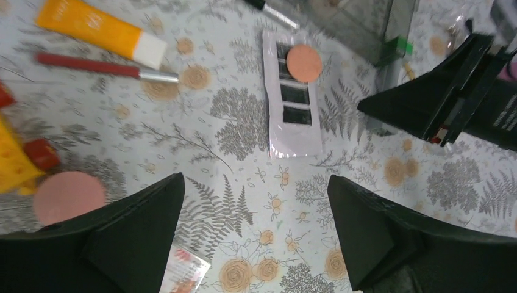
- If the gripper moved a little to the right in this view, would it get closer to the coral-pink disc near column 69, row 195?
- no
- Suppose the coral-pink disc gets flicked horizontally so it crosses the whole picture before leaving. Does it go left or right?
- right
